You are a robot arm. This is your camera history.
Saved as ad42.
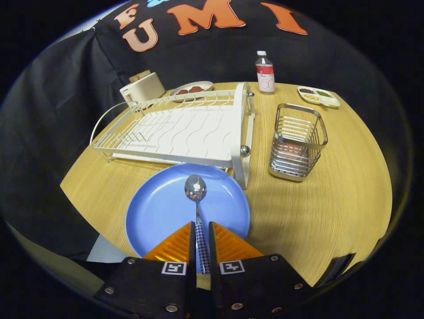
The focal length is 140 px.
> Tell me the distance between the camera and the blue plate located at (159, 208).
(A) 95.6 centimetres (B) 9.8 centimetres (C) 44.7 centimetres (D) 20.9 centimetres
D
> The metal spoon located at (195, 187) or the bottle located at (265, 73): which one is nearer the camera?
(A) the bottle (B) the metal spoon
B
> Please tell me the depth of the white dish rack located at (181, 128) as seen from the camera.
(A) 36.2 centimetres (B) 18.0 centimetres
A
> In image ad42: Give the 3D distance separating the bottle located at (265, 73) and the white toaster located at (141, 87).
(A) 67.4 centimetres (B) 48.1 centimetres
B
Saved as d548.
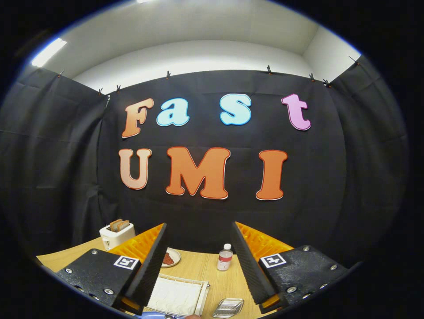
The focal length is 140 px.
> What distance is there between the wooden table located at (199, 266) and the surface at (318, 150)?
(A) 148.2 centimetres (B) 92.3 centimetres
B
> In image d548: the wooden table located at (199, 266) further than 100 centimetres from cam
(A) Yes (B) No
B
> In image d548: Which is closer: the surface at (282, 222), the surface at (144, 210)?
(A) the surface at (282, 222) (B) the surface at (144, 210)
A
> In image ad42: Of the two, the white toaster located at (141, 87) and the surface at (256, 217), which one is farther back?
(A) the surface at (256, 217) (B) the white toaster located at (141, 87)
B
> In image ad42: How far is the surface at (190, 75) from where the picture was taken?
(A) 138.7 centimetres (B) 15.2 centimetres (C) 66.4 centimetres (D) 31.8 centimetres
C
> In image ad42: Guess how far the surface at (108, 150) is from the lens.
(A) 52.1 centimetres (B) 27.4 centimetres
B
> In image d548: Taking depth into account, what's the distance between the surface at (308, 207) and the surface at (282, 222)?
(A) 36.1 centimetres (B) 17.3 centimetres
B
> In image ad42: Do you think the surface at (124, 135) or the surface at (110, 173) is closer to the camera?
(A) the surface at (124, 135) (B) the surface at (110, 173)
B
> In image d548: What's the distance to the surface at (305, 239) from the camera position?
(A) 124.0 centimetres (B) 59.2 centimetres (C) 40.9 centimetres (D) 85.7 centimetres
B
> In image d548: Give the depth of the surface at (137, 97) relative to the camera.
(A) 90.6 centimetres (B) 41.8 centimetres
A
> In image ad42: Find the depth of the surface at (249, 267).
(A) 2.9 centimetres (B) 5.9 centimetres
B
